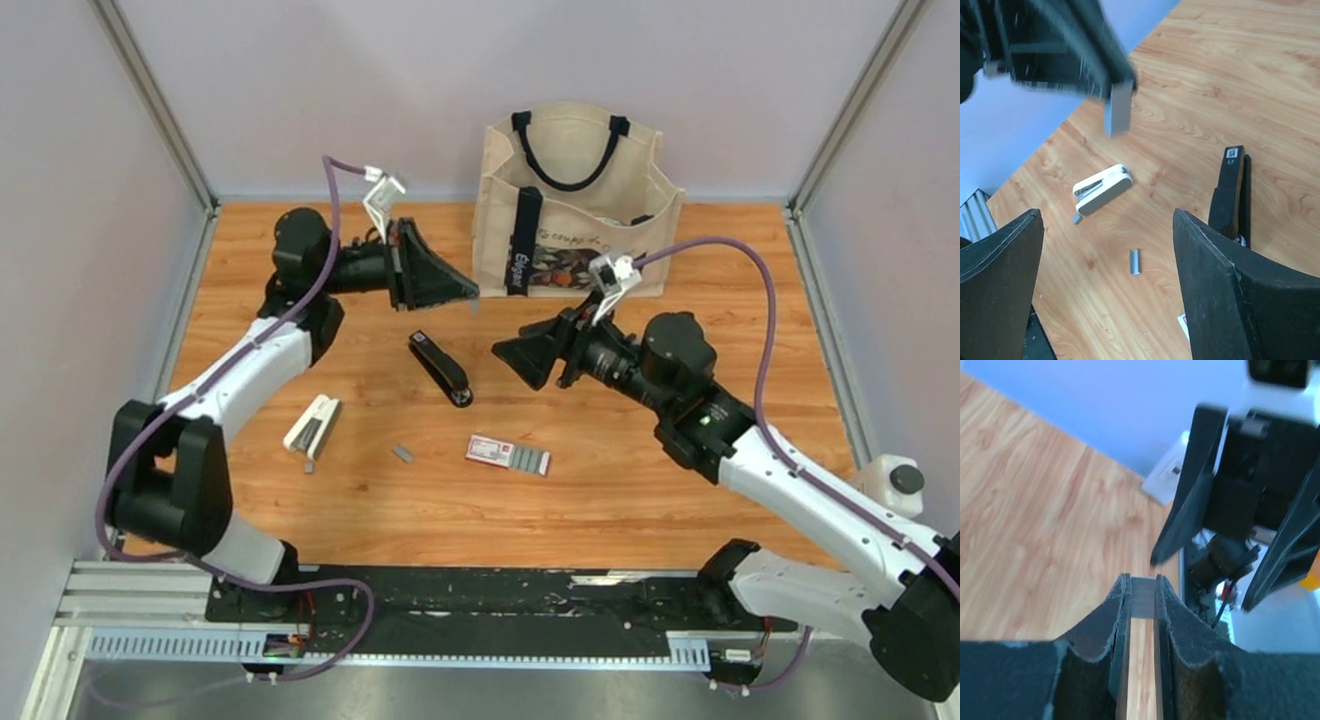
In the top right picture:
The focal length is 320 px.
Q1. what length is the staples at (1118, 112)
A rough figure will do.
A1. 3 cm

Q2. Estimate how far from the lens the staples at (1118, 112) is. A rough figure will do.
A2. 17 cm

